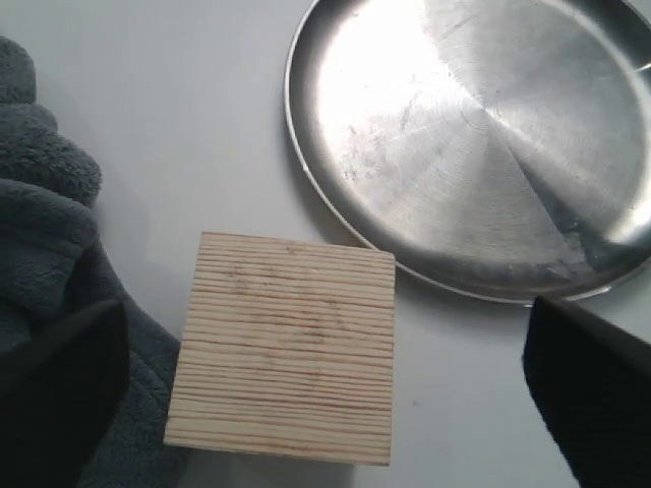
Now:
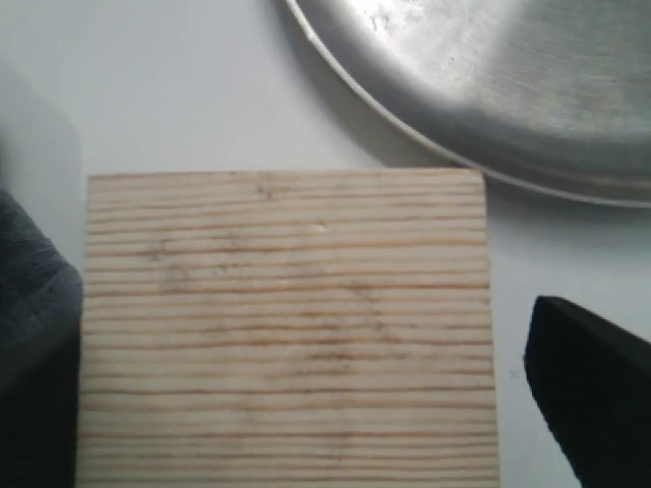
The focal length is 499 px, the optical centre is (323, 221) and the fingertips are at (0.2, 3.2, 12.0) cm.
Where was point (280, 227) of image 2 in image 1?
[295, 268]
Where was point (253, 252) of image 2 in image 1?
[281, 278]
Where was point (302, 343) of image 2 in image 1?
[300, 326]
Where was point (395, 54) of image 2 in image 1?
[357, 195]
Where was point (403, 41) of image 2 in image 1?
[363, 188]
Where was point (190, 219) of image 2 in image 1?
[251, 258]
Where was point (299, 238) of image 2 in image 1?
[304, 274]
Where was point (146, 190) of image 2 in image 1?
[231, 242]
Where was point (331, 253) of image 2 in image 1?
[319, 283]
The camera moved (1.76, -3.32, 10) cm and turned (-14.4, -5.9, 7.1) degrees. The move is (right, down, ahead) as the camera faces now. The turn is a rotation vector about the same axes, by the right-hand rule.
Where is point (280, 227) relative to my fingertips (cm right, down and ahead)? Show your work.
In image 1: (295, 268)
Lens distortion: small
Without the rotation = (295, 268) rotated by (14.4, 5.9, -7.1) degrees = (345, 142)
Shift in y = 142 - 227 = -85 px
Pixels from centre = 142 - 221 = -79 px
Depth = (focal length · move down - pixels from centre · move ahead) / shift = (499 · (-3.32) - (-79) · 10) / (-85) = (-1656.68 - (-790)) / (-85) = -866.68 / (-85) = 10.2 cm
Right of the camera = (x - centre x) · depth / focal length = (280 - 323) · 10.2 / 499 = -0.9 cm
Down from the camera = (y - centre y) · depth / focal length = (227 - 221) · 10.2 / 499 = 0.1 cm
Offset = (right, down, depth) - fingertips = (-0.9, 0.1, 10.2) - (0.2, 3.2, 12.0) = (-1.1, -3.1, -1.8) cm
Between the fingers? no
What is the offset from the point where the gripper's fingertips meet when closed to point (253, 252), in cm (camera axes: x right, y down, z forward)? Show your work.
In image 1: (281, 278)
Lens distortion: small
Without the rotation = (281, 278) rotated by (14.4, 5.9, -7.1) degrees = (332, 154)
Shift in y = 154 - 252 = -98 px
Pixels from centre = 154 - 221 = -67 px
Depth = (focal length · move down - pixels from centre · move ahead) / shift = (499 · (-3.32) - (-67) · 10) / (-98) = (-1656.68 - (-670)) / (-98) = -986.68 / (-98) = 10.1 cm
Right of the camera = (x - centre x) · depth / focal length = (253 - 323) · 10.1 / 499 = -1.4 cm
Down from the camera = (y - centre y) · depth / focal length = (252 - 221) · 10.1 / 499 = 0.6 cm
Offset = (right, down, depth) - fingertips = (-1.4, 0.6, 10.1) - (0.2, 3.2, 12.0) = (-1.6, -2.6, -1.9) cm
Between the fingers? no
